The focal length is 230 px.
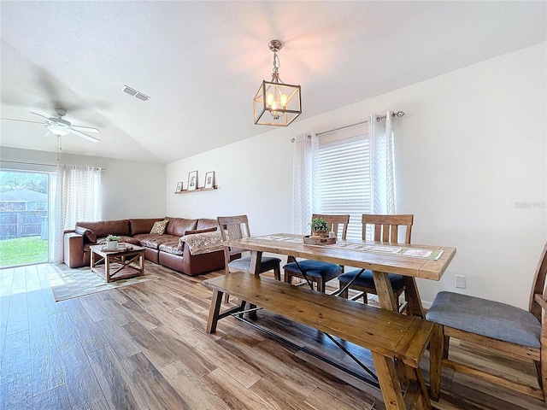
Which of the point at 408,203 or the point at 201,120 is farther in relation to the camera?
the point at 201,120

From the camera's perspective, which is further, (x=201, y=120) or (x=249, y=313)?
(x=201, y=120)

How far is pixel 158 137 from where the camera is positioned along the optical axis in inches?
198

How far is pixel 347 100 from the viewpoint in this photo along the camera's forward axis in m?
2.97

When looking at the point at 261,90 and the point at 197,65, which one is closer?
the point at 261,90

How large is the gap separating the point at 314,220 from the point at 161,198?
5825mm

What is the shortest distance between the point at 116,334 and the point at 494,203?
11.8ft

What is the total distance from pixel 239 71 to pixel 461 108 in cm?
239

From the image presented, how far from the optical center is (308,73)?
2.67m

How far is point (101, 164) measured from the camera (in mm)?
5562

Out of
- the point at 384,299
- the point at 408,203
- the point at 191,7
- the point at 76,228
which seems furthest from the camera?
the point at 76,228

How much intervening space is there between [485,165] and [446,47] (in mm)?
1131

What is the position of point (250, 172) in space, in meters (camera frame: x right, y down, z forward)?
(-0.42, -0.61, 4.28)

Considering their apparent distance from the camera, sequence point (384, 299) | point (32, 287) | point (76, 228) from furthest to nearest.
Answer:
point (76, 228)
point (32, 287)
point (384, 299)

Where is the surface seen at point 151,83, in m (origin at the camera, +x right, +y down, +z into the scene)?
(-1.69, -1.69, 3.21)

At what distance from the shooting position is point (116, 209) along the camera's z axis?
582 centimetres

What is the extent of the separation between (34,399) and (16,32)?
11.5 feet

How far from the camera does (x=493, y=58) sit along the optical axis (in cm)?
210

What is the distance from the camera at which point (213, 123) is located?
13.4ft

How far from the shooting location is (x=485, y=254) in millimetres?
2148

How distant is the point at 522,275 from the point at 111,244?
5071 millimetres

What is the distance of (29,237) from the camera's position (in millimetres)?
4688

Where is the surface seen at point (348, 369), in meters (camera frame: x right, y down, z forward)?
(0.50, 1.11, 1.56)
